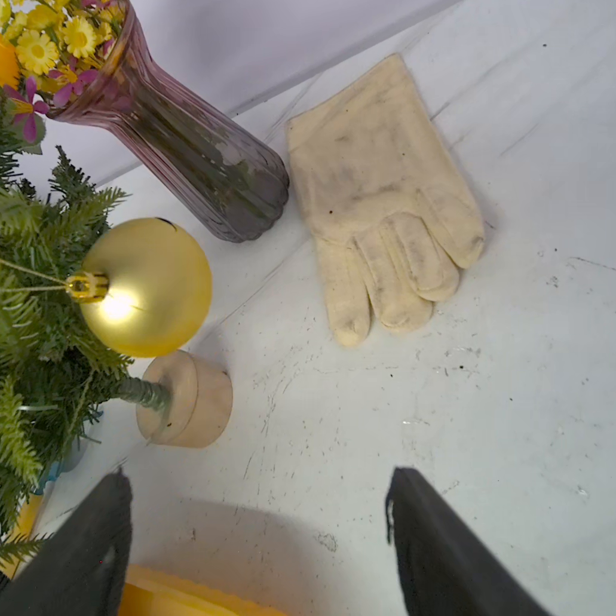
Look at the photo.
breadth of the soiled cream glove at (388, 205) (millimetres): 135
